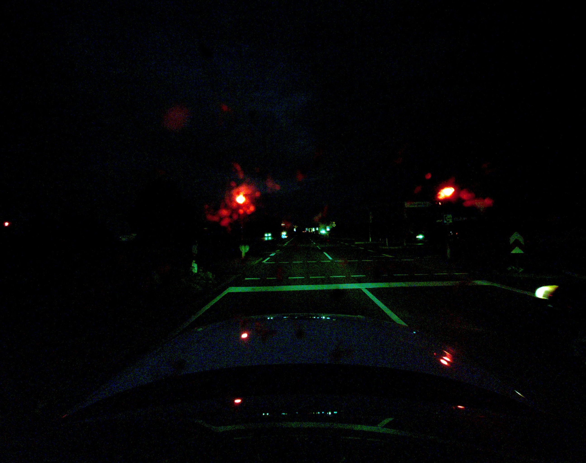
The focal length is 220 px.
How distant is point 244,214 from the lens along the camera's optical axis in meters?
11.8

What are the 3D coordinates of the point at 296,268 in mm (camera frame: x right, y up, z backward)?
(-9, -1576, -9169)

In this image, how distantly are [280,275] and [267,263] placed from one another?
10.6 feet

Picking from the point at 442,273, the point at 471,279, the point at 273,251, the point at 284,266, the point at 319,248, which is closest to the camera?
the point at 471,279

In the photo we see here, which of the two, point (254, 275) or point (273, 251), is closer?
point (254, 275)

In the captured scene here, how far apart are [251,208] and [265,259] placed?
9.38ft

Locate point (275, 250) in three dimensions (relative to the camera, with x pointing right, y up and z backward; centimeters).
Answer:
(-184, -167, -1821)

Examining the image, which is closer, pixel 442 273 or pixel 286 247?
pixel 442 273

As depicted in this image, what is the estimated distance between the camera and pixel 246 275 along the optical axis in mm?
7731

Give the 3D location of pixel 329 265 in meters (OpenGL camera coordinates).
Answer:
(1.39, -1.53, -9.52)

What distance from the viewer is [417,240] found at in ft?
78.2

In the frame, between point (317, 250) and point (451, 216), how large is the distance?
8946 millimetres

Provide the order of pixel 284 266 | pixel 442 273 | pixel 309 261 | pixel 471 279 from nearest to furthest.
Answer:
pixel 471 279 → pixel 442 273 → pixel 284 266 → pixel 309 261

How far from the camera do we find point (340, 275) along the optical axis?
7400 millimetres

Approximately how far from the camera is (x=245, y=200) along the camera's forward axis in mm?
12250

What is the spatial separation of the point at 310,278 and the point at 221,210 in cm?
3280

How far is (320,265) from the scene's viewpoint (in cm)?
969

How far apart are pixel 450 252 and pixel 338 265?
8.93 metres

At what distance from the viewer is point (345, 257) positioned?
12.5m

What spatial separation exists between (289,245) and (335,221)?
2358 centimetres

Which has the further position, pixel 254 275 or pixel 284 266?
pixel 284 266

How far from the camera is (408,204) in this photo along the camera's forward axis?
61.3 ft

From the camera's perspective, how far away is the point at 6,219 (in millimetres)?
12722
